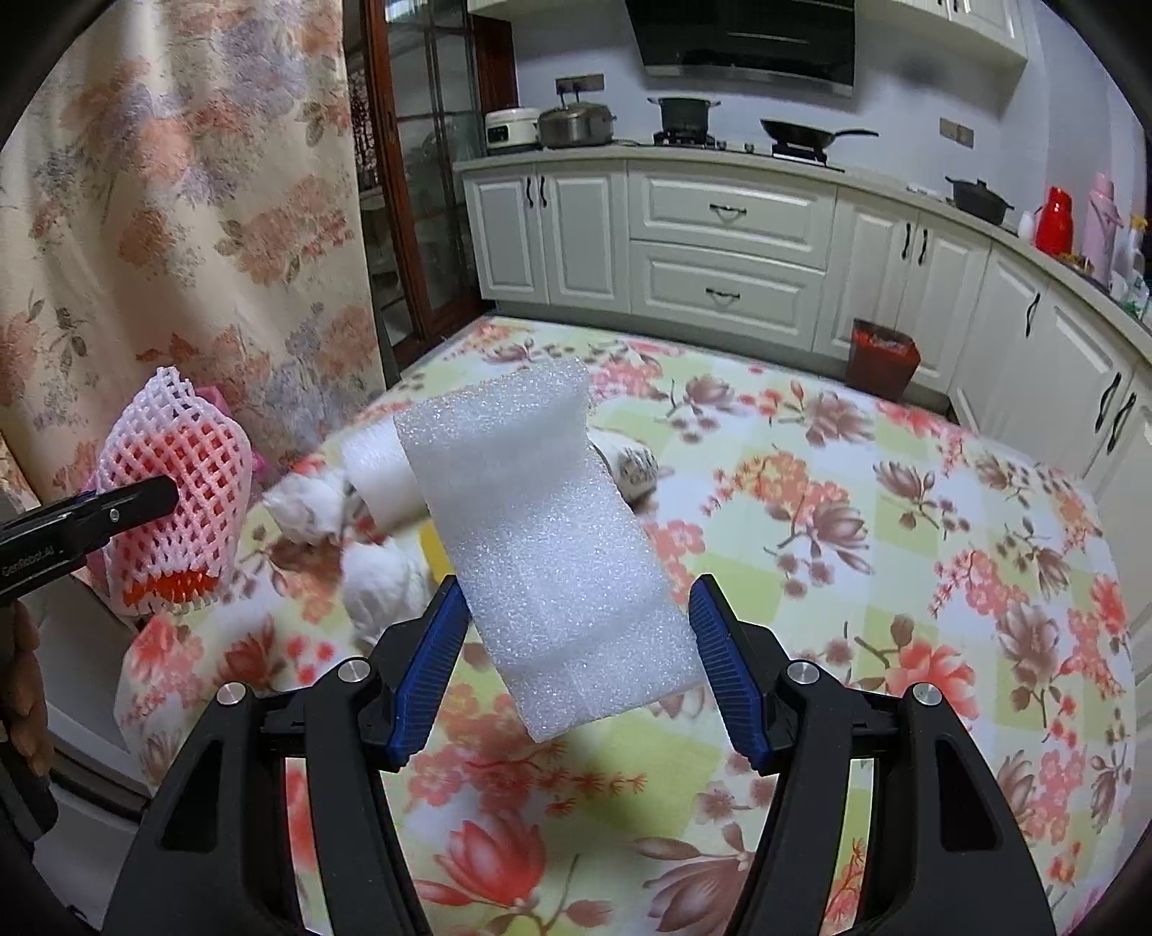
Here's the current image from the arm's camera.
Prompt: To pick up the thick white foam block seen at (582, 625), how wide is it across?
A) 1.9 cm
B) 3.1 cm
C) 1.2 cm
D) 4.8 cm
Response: D) 4.8 cm

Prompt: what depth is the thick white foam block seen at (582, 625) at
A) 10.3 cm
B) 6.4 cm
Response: A) 10.3 cm

